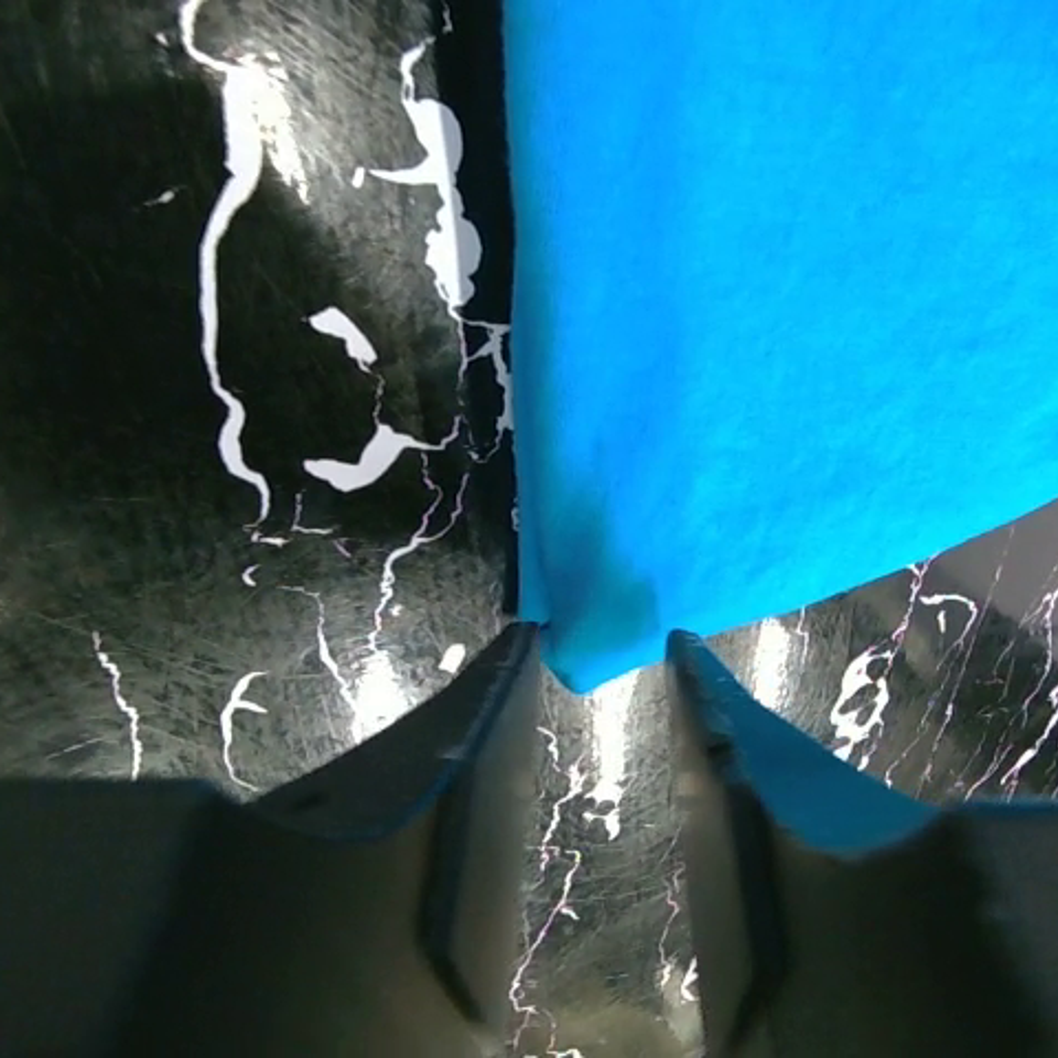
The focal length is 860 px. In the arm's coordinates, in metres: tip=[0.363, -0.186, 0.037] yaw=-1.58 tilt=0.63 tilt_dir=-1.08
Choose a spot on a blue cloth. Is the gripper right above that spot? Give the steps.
Blue cloth: at (882, 270)
Where the gripper would land: (581, 625)
Gap right in the picture ≈ 0.061 m
Gap up in the picture ≈ 0.055 m
Picture right, in the arm's axes = (cos(yaw), sin(yaw)) = (cos(-1.58), sin(-1.58)) = (-0.009, -1.000)
Picture up, in the arm's axes = (-sin(yaw), cos(yaw)) = (1.000, -0.009)
Move = gap right × picture right + gap up × picture up = 0.061 × (-0.009, -1.000) + 0.055 × (1.000, -0.009) = (0.054, -0.061) m
Target = tip + move = (0.363, -0.186) + (0.054, -0.061) = (0.417, -0.247) m
Distance to move = √(0.054² + (-0.061)²) = 0.081 m
Lined up (within 0.02 m)? 0.081 ≥ 0.02, so no
